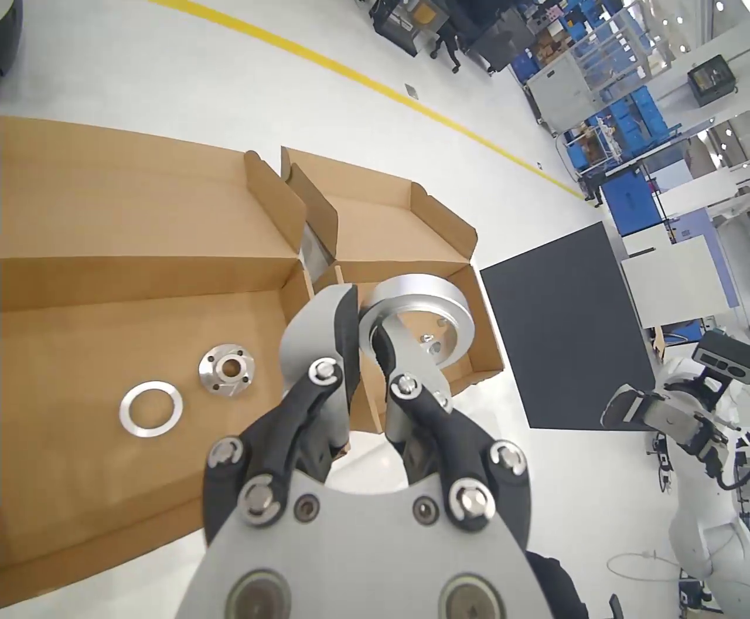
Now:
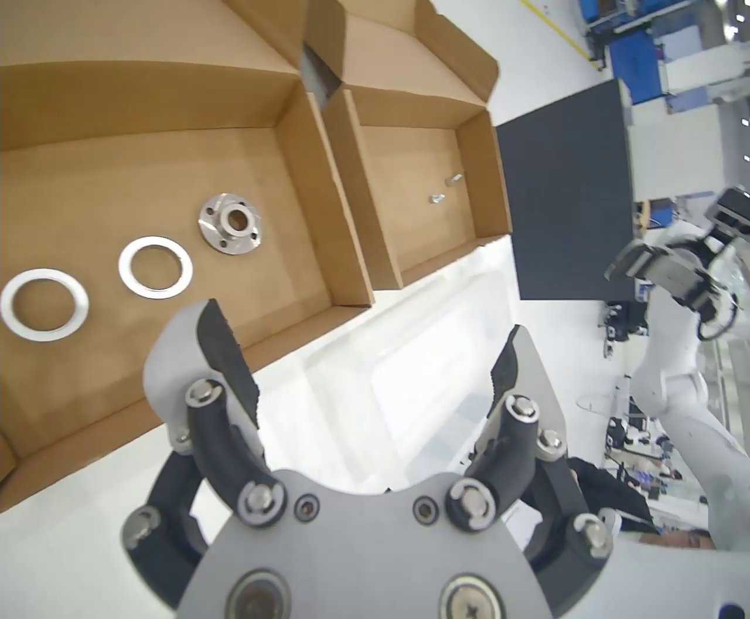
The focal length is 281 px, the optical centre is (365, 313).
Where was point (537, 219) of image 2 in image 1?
[547, 345]
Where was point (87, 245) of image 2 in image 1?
[99, 386]
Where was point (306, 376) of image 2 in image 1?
hidden
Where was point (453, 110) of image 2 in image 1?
[439, 267]
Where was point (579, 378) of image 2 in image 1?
[635, 519]
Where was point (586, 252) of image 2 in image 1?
[604, 379]
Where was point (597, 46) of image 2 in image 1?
[590, 187]
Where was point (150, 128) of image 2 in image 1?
[176, 294]
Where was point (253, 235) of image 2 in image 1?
[244, 379]
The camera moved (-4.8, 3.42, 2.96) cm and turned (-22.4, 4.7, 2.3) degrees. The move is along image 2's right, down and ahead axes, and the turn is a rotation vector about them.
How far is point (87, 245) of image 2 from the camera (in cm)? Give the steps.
Match in image 1: (99, 386)
Lens distortion: too large to triangulate
Depth by eye ~ 19.6 cm
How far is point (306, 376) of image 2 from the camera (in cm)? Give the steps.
Match in image 1: hidden, so can't triangulate
Depth by eye ~ 31.8 cm
